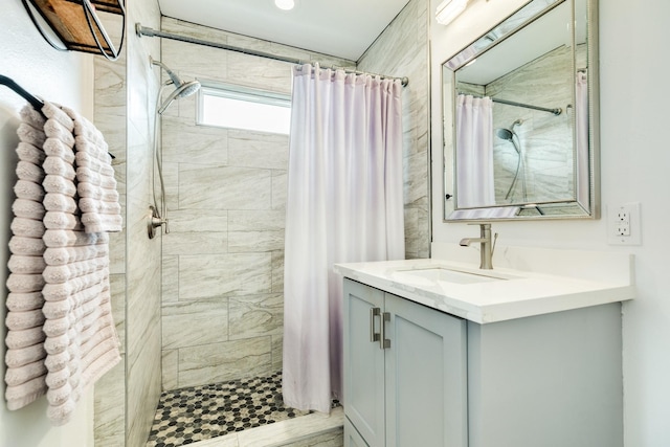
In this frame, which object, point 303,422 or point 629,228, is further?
point 303,422

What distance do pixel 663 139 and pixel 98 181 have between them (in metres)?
1.55

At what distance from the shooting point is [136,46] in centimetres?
140

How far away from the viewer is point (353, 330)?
1284 millimetres

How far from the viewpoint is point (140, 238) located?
1.45 meters

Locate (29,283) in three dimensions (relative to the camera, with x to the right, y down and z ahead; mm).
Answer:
(-622, 122, 600)

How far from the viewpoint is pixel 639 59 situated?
861 millimetres

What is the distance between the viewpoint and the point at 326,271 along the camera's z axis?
1632 mm

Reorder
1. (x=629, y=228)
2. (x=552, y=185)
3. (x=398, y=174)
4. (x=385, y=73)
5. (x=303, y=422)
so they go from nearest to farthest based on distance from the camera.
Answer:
(x=629, y=228) < (x=552, y=185) < (x=303, y=422) < (x=398, y=174) < (x=385, y=73)

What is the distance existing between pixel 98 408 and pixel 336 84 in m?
1.87

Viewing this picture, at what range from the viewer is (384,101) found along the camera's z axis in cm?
180

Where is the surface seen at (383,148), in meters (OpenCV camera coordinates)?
(0.30, -0.46, 1.79)

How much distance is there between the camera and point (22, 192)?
60 centimetres

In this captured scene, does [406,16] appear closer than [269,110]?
Yes

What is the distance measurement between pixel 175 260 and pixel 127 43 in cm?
128

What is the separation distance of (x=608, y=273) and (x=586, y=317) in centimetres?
19

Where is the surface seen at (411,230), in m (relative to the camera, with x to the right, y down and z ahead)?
(0.48, 0.05, 1.85)

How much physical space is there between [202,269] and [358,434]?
1.44 meters

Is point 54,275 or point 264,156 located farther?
point 264,156

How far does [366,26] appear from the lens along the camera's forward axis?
2064 millimetres

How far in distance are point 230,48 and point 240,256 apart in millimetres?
1318

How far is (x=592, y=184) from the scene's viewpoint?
0.96 meters

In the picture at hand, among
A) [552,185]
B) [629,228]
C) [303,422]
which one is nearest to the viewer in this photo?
[629,228]
